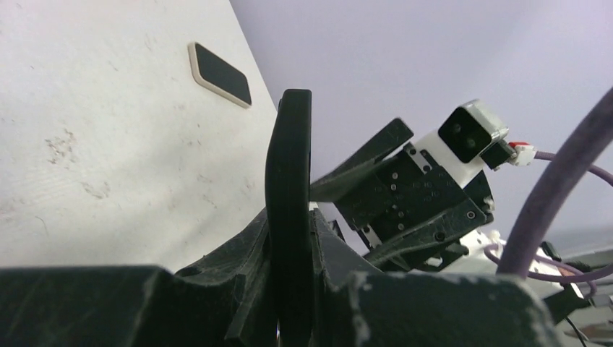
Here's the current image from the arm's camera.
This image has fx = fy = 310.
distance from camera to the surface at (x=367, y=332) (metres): 0.030
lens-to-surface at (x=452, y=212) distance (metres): 0.252
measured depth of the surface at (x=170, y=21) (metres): 0.481
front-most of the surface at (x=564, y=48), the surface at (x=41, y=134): surface at (x=41, y=134)
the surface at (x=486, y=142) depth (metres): 0.255
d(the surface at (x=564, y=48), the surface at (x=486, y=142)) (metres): 0.572
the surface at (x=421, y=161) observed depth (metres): 0.283
